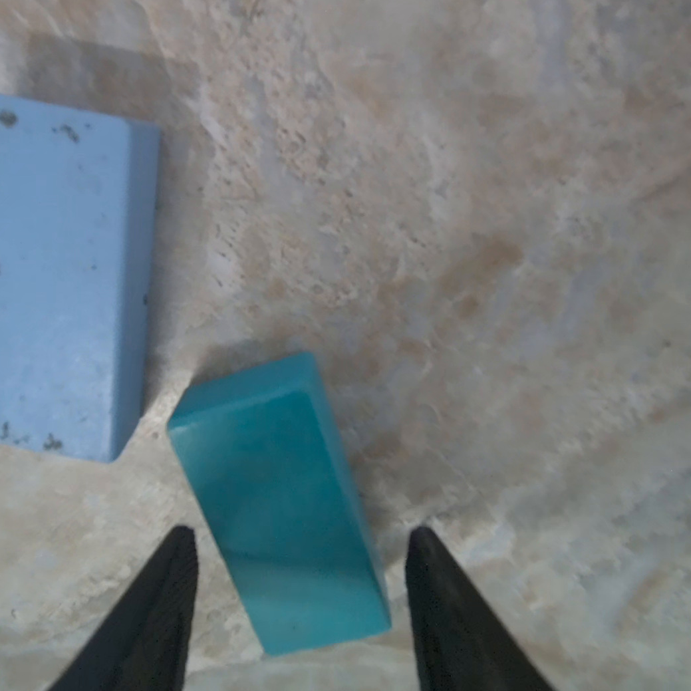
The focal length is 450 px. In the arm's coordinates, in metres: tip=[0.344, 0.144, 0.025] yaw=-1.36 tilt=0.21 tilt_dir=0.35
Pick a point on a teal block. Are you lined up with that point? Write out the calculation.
Teal block: at (269, 450)
Spot straight below the gripper: (309, 552)
Error right in the image ≈ -0.007 m
Error up in the image ≈ 0.027 m
Image right, in the arm's axes = (cos(yaw), sin(yaw)) = (cos(-1.36), sin(-1.36)) = (0.209, -0.978)
Image up, in the arm's axes = (-sin(yaw), cos(yaw)) = (0.978, 0.209)
Move = error right · image right + error up · image up = -0.007 · (0.209, -0.978) + 0.027 · (0.978, 0.209) = (0.025, 0.012) m
Goal = tip + move = (0.344, 0.144) + (0.025, 0.012) = (0.369, 0.156) m
Length of the move = √(0.025² + 0.012²) = 0.028 m
Lined up (within 0.02 m)? 0.028 ≥ 0.02, so no
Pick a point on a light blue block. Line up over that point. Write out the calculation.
Light blue block: at (47, 272)
Spot straight below the gripper: (309, 552)
Error right in the image ≈ -0.046 m
Error up in the image ≈ 0.057 m
Image right, in the arm's axes = (cos(yaw), sin(yaw)) = (cos(-1.36), sin(-1.36)) = (0.209, -0.978)
Image up, in the arm's axes = (-sin(yaw), cos(yaw)) = (0.978, 0.209)
Move = error right · image right + error up · image up = -0.046 · (0.209, -0.978) + 0.057 · (0.978, 0.209) = (0.046, 0.057) m
Goal = tip + move = (0.344, 0.144) + (0.046, 0.057) = (0.390, 0.201) m
Length of the move = √(0.046² + 0.057²) = 0.073 m
Lined up before moving (within 0.02 m)? 0.073 ≥ 0.02, so no
